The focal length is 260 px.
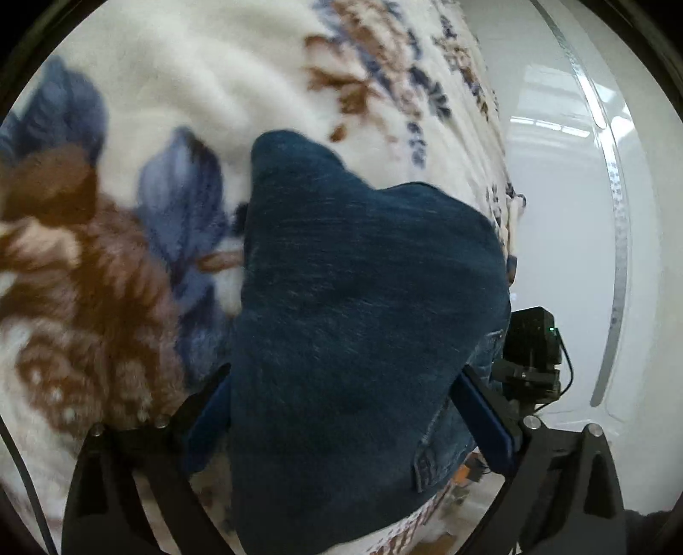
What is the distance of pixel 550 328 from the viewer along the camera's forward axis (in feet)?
0.897

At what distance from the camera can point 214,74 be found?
2.96 inches

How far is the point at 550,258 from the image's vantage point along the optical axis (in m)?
0.500
